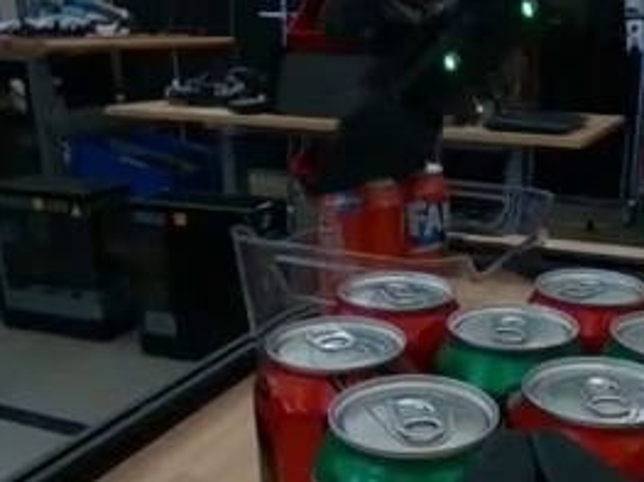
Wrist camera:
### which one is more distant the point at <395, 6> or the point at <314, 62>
The point at <314, 62>, by depth.

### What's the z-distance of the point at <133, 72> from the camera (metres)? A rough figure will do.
4.4 m.

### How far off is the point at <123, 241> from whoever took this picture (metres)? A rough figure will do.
3.1 m from the camera.

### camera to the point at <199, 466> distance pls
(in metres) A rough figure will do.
Around 0.5 m.

